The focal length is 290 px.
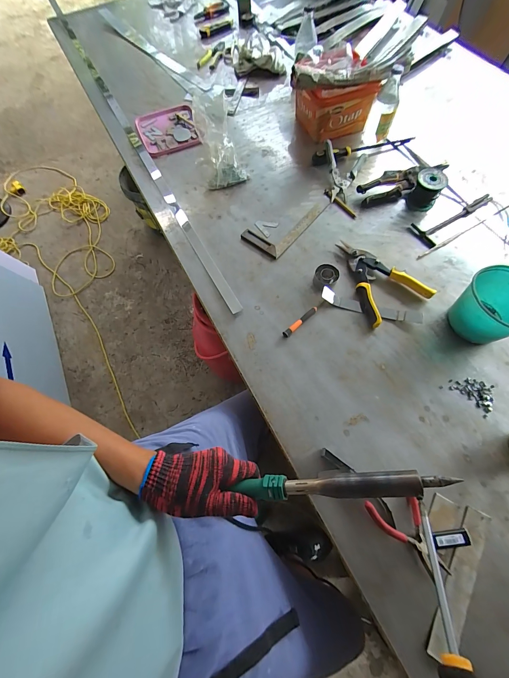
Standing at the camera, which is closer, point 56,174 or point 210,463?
point 210,463

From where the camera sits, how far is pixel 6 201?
1.827 metres

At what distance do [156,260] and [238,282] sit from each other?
1.159m

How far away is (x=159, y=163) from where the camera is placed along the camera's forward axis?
2.702 feet

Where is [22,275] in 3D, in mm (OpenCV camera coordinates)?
(-1186, -327, 1460)

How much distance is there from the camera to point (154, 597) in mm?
294

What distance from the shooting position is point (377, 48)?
1.088m

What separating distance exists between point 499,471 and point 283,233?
65.4 centimetres

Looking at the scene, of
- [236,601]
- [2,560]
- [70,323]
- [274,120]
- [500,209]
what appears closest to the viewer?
[2,560]

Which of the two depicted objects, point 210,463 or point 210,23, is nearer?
point 210,463

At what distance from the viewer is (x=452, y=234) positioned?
0.706 metres

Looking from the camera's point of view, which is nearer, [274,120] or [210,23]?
[274,120]

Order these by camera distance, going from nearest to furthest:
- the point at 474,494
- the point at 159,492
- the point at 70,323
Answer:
the point at 159,492 < the point at 474,494 < the point at 70,323

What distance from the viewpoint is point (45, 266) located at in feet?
5.305

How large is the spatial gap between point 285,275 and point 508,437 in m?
0.530

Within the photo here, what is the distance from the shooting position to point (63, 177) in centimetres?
185.3

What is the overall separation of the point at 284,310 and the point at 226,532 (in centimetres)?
42.5

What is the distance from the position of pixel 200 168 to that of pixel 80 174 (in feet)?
5.286

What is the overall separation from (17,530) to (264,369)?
1.433ft

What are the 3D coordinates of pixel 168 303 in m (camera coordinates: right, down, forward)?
(-0.460, -0.189, 1.526)

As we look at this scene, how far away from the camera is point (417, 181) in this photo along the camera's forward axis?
2.362 feet

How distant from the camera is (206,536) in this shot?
416 millimetres

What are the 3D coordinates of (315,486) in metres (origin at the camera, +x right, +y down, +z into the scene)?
(0.068, 0.164, 0.318)
